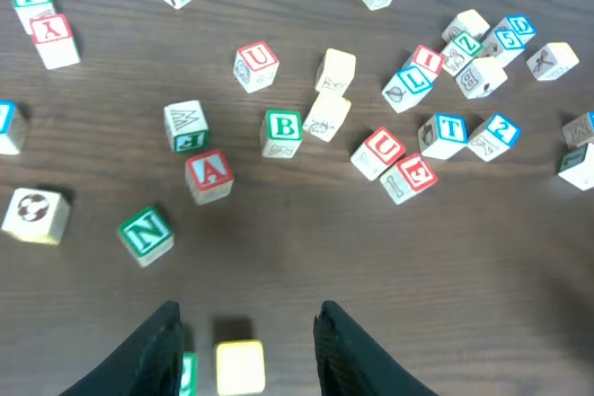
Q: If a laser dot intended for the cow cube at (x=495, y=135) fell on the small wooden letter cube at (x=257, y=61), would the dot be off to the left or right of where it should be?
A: left
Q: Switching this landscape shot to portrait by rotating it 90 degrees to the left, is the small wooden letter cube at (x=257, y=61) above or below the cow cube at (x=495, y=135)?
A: below
